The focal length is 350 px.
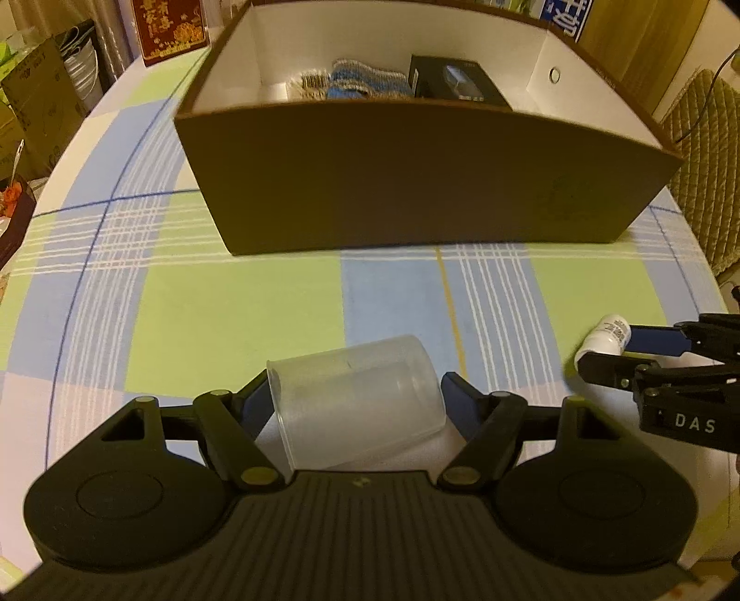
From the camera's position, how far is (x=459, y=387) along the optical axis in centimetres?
12.9

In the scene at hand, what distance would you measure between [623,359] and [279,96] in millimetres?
380

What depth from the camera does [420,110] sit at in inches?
5.58

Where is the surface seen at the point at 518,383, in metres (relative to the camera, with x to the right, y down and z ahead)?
(0.101, 0.058, 0.200)

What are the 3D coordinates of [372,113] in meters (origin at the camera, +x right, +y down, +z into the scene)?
(0.005, -0.081, 0.142)

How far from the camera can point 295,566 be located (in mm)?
38

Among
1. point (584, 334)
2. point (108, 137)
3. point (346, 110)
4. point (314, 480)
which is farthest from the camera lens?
point (108, 137)

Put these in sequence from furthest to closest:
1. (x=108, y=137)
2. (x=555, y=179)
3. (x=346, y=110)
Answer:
1. (x=108, y=137)
2. (x=555, y=179)
3. (x=346, y=110)

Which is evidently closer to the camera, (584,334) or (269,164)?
(269,164)

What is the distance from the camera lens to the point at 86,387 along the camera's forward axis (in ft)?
0.576

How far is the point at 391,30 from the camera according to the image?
11.38 inches

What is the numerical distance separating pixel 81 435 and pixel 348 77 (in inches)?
14.54

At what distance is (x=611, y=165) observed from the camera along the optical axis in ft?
0.564

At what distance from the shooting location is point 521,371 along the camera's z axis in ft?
0.669

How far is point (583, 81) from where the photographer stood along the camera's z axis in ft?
0.829

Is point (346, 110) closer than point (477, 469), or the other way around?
point (477, 469)

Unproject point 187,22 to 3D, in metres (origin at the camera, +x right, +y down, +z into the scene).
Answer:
(-0.261, -0.405, 0.346)

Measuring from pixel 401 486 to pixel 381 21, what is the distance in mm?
390

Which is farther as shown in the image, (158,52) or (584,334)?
(158,52)

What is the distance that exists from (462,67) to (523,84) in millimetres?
117

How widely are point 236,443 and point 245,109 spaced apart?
0.438 ft

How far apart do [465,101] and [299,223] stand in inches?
7.60

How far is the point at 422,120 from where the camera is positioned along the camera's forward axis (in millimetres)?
147
